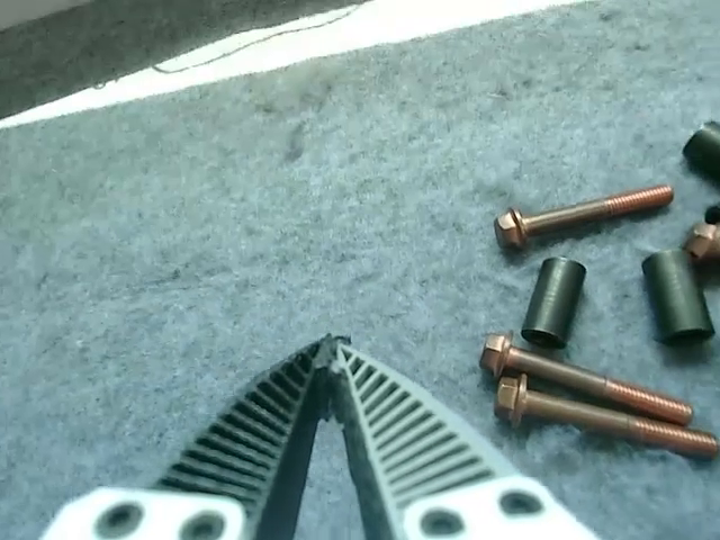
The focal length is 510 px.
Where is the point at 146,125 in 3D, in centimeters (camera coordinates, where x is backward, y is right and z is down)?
(-33.8, -14.2, -9.6)

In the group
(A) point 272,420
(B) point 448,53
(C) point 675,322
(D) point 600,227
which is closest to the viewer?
(A) point 272,420

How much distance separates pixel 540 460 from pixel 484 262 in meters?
0.086

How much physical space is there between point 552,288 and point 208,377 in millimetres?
159

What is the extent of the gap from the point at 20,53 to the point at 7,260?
0.729 ft

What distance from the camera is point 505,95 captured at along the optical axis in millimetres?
273

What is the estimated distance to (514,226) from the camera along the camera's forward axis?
0.718ft

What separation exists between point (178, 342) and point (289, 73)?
0.601ft

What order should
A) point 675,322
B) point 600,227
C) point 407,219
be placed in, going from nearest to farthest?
point 675,322
point 600,227
point 407,219

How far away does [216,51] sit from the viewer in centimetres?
35.7

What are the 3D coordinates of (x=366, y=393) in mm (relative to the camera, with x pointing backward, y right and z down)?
(-110, 1, 27)

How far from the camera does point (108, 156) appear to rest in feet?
1.091

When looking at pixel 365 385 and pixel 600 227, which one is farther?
pixel 600 227

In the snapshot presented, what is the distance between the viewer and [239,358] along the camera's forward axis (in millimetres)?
240

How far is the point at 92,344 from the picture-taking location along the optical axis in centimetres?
26.6

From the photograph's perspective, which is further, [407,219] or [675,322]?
[407,219]

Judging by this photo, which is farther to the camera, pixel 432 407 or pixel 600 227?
pixel 600 227

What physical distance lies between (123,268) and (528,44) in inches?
10.23

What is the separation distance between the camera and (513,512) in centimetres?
7.5

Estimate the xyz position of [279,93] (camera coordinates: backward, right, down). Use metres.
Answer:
(-0.319, -0.051, -0.111)

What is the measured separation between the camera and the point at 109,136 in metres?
0.342

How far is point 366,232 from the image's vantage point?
254 millimetres

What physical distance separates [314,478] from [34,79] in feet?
1.273
